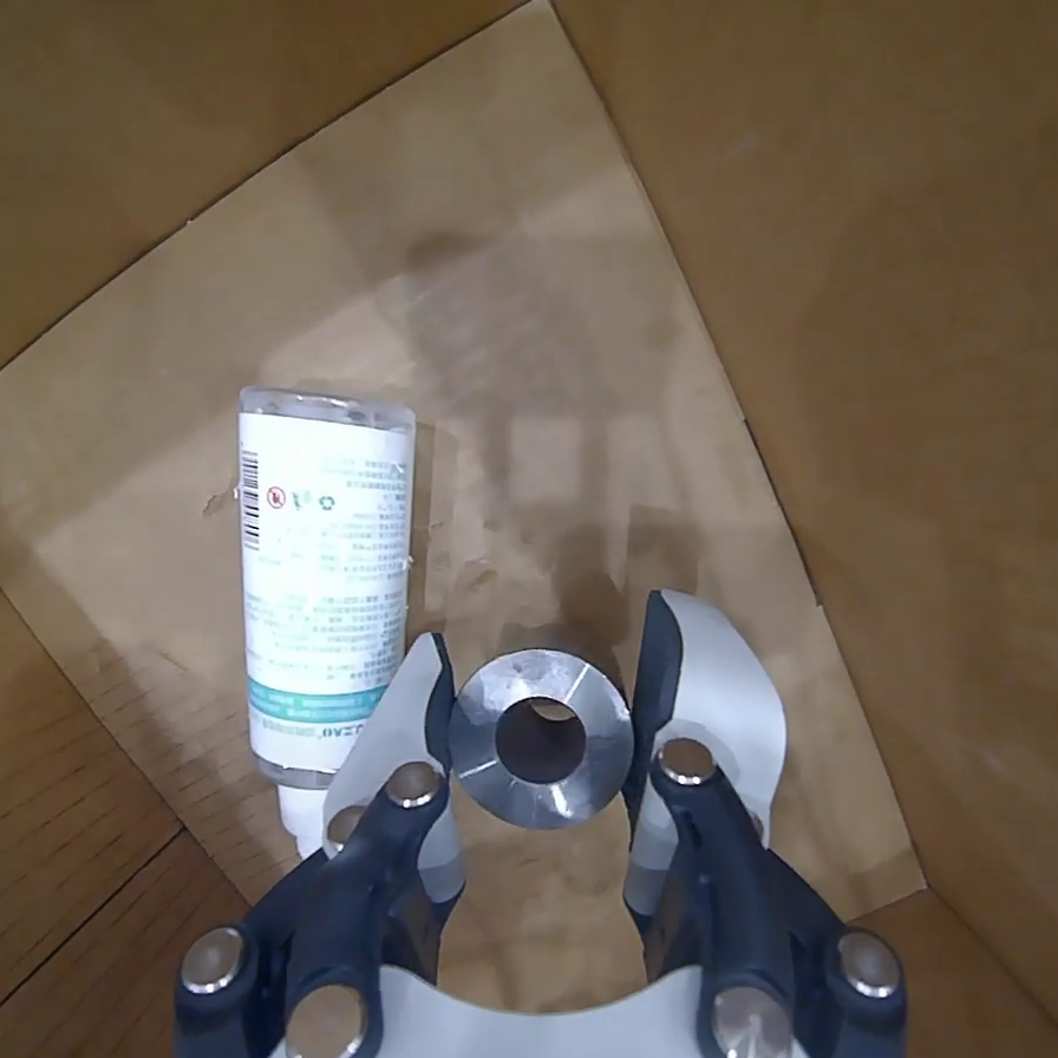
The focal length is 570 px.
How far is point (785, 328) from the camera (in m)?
0.104
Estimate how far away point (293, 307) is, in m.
0.147
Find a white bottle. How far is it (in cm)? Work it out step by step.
Location: (328, 468)
Edge pixels: (244, 620), (404, 628)
Size in the image = √((404 − 244)² + (628 − 620)²) = 160 px
Actual size ≈ 3.7 cm
Distance = focal length × actual size / size in the image = 570 × 3.7 / 160 = 13.2 cm
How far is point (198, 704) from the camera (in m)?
0.174
